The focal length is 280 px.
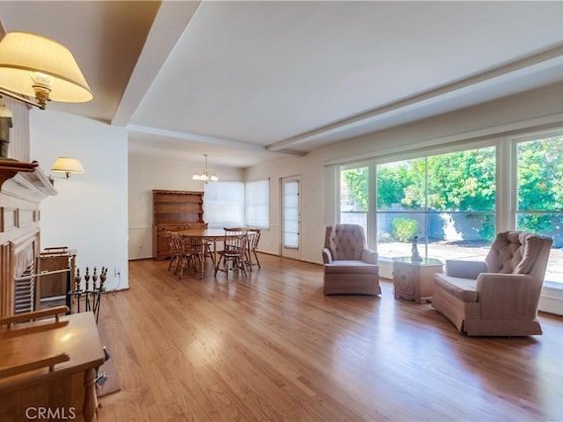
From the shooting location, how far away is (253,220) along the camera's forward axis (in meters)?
8.61

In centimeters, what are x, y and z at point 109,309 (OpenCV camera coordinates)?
(-209, 121, 347)

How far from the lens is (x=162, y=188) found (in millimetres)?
7464

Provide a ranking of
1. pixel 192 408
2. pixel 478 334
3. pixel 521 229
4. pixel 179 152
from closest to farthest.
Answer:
pixel 192 408, pixel 478 334, pixel 521 229, pixel 179 152

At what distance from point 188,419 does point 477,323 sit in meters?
2.63

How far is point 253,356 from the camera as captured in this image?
2.35m

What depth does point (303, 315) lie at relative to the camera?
10.7 feet

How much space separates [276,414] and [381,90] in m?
3.32

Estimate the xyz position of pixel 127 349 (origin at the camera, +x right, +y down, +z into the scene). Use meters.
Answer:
(-1.35, 1.22, 2.50)

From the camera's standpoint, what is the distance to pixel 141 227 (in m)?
7.14

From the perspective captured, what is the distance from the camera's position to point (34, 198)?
245cm

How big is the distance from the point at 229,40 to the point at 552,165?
3824 millimetres

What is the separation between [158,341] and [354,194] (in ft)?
14.1

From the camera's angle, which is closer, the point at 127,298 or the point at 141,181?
the point at 127,298

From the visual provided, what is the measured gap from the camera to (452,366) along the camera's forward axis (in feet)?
7.13

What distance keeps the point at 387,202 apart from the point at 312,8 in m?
3.74

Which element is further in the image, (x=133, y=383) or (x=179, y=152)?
(x=179, y=152)

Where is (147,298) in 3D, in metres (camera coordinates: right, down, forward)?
(-1.83, 1.21, 3.89)

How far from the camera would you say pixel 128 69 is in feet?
9.30

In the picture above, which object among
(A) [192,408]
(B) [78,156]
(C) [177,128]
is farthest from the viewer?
(C) [177,128]

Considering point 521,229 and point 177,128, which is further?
point 177,128

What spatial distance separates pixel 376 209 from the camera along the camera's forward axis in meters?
5.19

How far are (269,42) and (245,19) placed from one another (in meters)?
0.32
